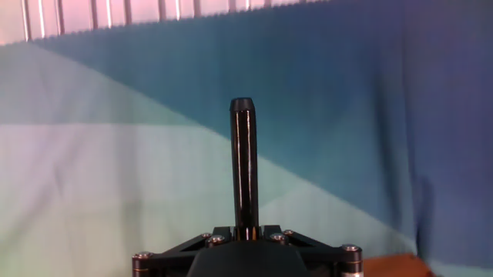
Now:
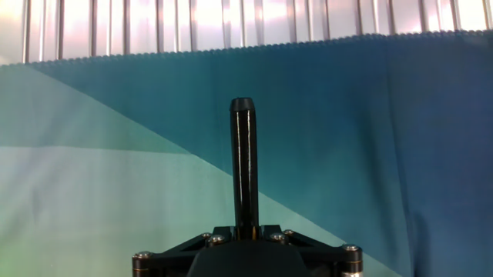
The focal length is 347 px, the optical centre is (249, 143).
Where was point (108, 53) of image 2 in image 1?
[108, 24]
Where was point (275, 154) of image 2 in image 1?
[283, 123]
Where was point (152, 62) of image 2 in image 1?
[155, 31]
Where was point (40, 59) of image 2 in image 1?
[42, 33]
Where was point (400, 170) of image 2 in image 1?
[408, 136]
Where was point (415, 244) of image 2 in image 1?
[419, 206]
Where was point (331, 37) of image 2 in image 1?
out of view
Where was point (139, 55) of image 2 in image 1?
[142, 25]
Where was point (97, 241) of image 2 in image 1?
[119, 209]
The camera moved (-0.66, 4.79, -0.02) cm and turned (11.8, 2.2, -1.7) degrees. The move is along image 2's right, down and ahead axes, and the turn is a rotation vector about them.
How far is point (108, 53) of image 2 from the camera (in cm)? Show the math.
Match in image 1: (108, 24)
Lens distortion: small
Corrected for the turn = (108, 24) rotated by (-11.8, -2.2, 1.7) degrees = (102, 94)
Shift in y = 94 − 53 = 41 px
Pixels from centre = 94 − 143 = -49 px
Depth = (focal length × move down − pixels from centre × move ahead) / shift = (347 × 4.79 − (-49) × (-0.02)) / 41 = (1662.13 − 0.98) / 41 = 1661.15 / 41 = 40.5 cm
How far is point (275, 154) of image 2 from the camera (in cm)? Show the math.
Match in image 1: (283, 123)
Lens distortion: small
Corrected for the turn = (283, 123) rotated by (-11.8, -2.2, 1.7) degrees = (269, 196)
Shift in y = 196 − 154 = 42 px
Pixels from centre = 196 − 143 = 53 px
Depth = (focal length × move down − pixels from centre × move ahead) / shift = (347 × 4.79 − 53 × (-0.02)) / 42 = (1662.13 − (-1.06)) / 42 = 1663.19 / 42 = 39.6 cm
